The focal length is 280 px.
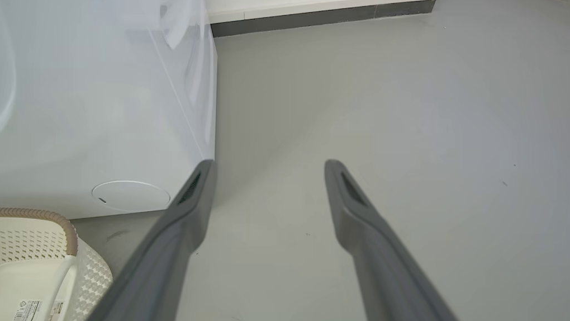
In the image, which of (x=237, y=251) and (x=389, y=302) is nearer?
(x=389, y=302)

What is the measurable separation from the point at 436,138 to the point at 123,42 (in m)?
0.595

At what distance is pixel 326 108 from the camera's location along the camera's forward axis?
66.2cm

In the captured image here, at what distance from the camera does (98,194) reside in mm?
409

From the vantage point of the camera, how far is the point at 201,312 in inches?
16.52

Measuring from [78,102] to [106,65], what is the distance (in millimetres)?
61

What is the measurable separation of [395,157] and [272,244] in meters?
0.304

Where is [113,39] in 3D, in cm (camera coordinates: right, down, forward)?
(-14.5, -10.2, 21.7)

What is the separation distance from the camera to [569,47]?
0.767m

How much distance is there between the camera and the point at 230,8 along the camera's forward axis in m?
0.792

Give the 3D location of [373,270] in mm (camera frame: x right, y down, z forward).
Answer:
(23, 29, 73)

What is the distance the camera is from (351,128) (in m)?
0.624

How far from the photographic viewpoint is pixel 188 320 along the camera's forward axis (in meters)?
0.413

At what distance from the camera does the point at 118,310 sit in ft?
0.190

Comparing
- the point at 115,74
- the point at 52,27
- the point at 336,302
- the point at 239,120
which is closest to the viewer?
the point at 52,27

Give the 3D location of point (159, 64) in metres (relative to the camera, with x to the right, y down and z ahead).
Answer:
(-0.138, -0.106, 0.290)

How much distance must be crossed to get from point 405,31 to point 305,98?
0.410 metres

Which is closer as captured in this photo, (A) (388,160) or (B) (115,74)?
(B) (115,74)

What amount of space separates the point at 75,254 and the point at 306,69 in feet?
2.114

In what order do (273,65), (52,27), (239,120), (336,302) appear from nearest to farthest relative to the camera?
(52,27), (336,302), (239,120), (273,65)

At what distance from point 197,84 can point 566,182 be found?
71.3 centimetres

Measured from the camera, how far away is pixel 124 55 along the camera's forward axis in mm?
230

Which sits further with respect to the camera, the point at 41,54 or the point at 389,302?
the point at 41,54
